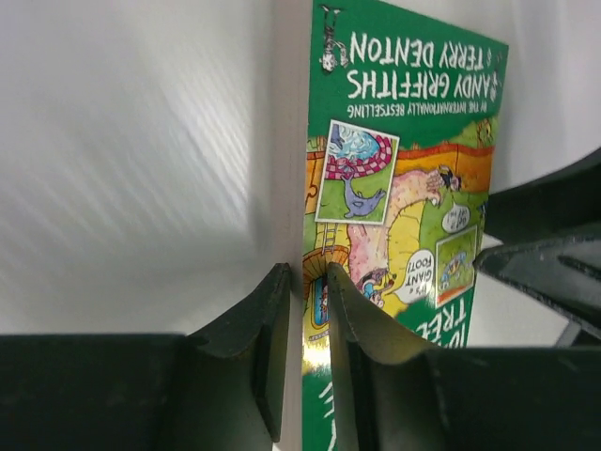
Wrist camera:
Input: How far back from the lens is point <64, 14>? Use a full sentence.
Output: Point <64, 14> sits 10.0 cm from the camera.
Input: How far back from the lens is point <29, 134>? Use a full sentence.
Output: Point <29, 134> sits 10.2 cm from the camera.
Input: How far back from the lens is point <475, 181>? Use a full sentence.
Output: Point <475, 181> sits 19.7 cm from the camera.
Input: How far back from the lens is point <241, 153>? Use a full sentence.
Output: Point <241, 153> sits 13.9 cm from the camera.
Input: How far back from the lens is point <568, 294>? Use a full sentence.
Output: Point <568, 294> sits 17.4 cm from the camera.
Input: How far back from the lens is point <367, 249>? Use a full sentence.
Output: Point <367, 249> sits 15.8 cm from the camera.
